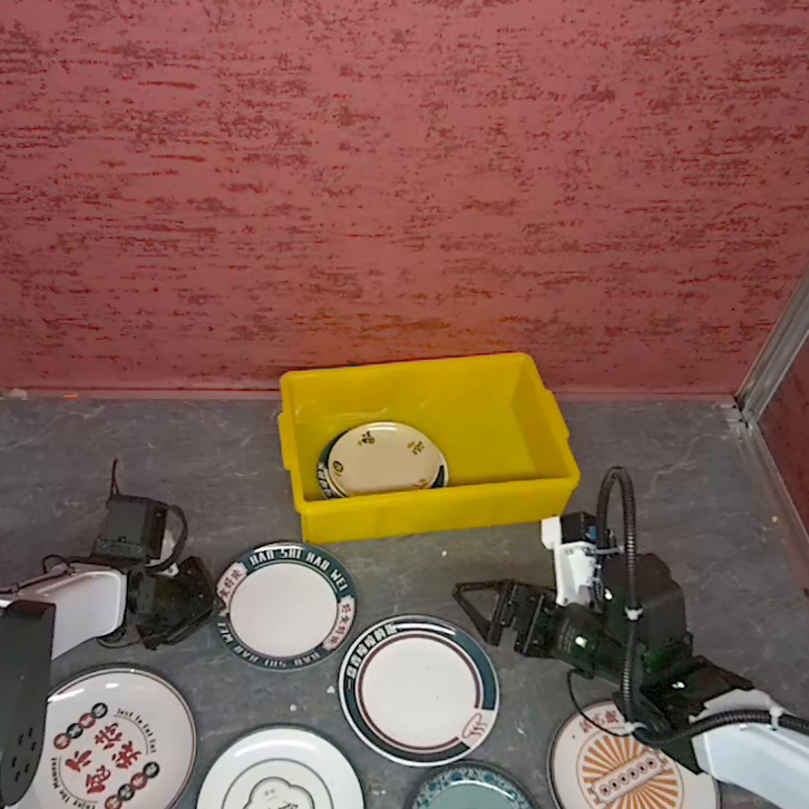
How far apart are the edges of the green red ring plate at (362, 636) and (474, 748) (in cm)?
17.8
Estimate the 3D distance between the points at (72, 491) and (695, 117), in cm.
92.5
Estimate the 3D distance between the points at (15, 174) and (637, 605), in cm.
86.6
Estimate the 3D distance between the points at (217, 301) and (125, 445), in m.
0.25
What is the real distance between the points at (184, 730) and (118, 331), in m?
0.60
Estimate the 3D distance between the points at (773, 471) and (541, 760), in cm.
65.6
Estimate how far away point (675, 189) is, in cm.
101.5
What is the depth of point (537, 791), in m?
0.86
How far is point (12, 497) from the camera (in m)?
1.12
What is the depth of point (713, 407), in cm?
124.8
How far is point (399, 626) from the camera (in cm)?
98.0
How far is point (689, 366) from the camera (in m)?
1.25
